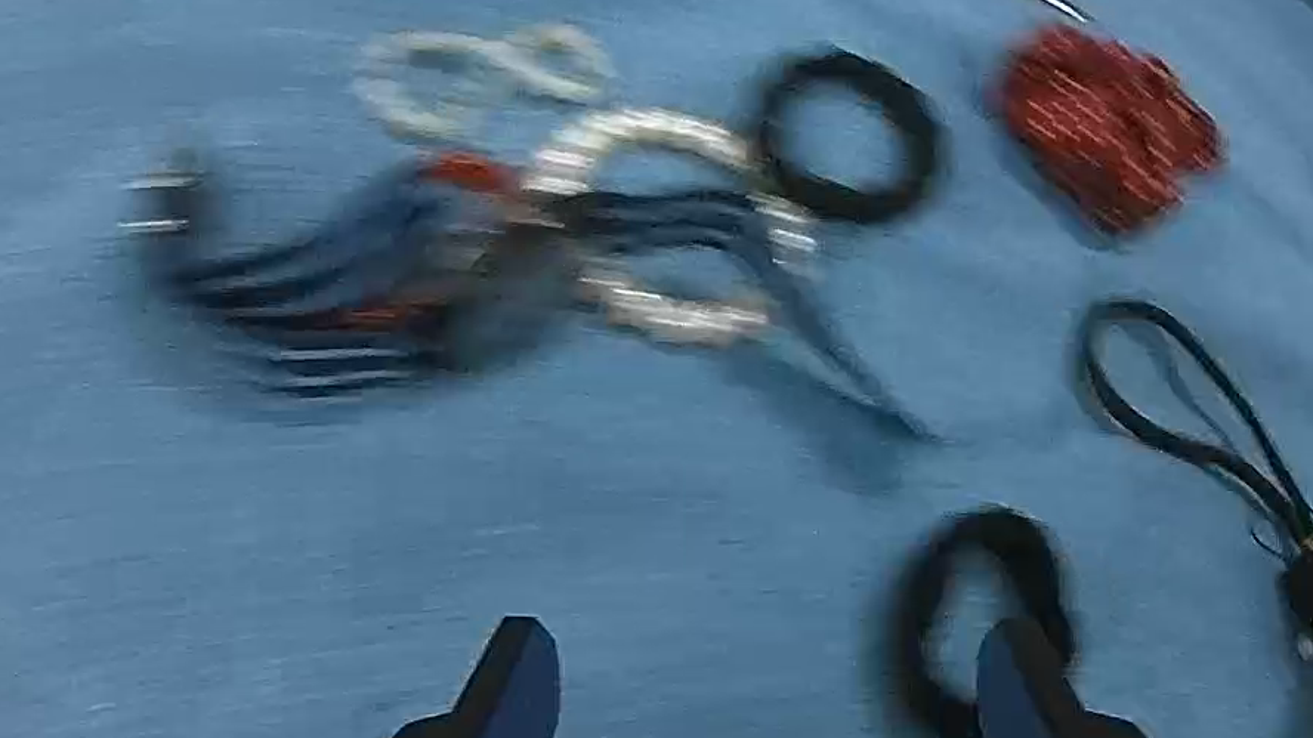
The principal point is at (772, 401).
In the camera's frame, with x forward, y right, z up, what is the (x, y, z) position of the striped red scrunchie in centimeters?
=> [26.6, 10.5, 9.1]
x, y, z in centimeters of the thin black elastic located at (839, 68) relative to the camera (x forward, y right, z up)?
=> [23.9, 1.9, 9.2]
